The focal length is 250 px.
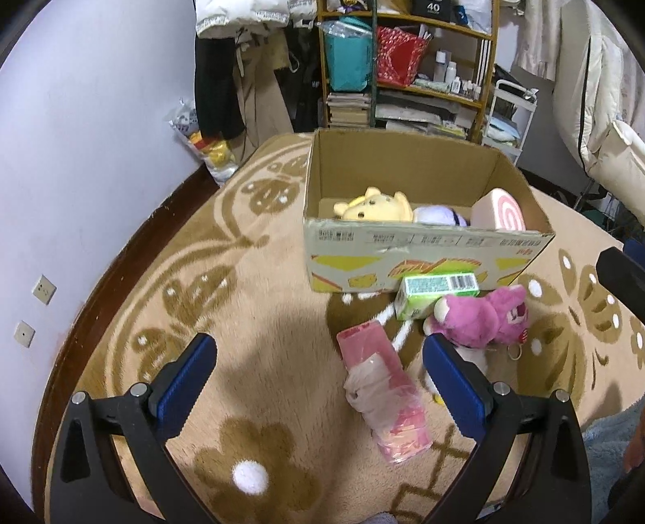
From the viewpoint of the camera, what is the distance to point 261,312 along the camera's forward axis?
0.258 metres

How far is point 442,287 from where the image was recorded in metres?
0.208

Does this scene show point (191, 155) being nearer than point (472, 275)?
No

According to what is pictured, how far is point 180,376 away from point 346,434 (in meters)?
0.170

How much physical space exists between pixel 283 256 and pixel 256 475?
0.241 m

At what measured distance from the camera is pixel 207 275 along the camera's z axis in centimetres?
30.1

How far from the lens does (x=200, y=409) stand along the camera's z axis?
19.2 centimetres

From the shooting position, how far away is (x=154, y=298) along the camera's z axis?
0.278 metres

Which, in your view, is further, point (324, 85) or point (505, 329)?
point (324, 85)

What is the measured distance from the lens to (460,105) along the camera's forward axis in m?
0.806

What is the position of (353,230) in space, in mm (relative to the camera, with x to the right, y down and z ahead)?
(22, -22, 174)

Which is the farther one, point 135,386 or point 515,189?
point 515,189

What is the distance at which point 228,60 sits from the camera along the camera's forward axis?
656 mm

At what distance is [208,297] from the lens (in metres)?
0.279

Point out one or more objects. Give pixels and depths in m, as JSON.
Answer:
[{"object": "yellow plush", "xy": [374, 206], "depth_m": 0.263}, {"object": "cluttered shelf", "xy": [432, 92], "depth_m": 0.771}, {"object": "patterned beige rug", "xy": [242, 307], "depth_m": 0.263}, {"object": "pink swirl cushion", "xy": [501, 212], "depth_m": 0.211}, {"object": "open cardboard box", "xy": [421, 258], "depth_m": 0.203}, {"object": "pink wrapped pack", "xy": [385, 391], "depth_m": 0.186}]

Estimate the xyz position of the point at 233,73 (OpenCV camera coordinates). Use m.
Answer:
(-0.335, -0.716, 0.710)

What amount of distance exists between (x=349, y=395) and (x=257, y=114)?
1.091m

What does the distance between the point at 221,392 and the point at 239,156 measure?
1049mm
